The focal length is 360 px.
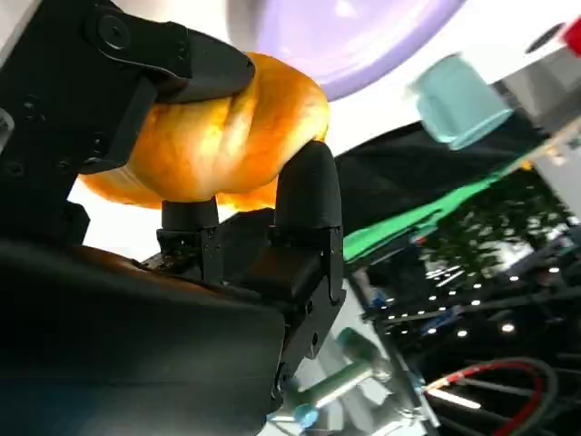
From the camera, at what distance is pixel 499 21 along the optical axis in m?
0.41

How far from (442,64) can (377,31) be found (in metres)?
0.17

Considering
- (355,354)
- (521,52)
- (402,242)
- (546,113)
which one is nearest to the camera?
(521,52)

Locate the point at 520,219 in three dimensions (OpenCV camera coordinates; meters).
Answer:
(2.466, -0.019, 3.789)

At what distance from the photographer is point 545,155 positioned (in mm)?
2313

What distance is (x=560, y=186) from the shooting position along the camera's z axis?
2335mm

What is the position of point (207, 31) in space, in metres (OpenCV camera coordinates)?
(-0.051, -0.116, 0.215)

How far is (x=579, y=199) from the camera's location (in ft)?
7.43

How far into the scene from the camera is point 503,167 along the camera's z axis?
3.260 feet

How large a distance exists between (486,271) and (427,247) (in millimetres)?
794

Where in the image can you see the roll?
(219, 136)

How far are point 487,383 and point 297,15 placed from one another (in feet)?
16.35

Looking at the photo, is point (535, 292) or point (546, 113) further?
point (535, 292)

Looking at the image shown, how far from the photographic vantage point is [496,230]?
12.814ft

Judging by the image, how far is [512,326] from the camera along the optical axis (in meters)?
4.29

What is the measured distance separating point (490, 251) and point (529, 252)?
462 mm

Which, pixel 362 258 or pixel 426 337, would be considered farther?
pixel 426 337

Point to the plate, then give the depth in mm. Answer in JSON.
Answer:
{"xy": [354, 36], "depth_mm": 290}

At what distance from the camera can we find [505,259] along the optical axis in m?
3.96
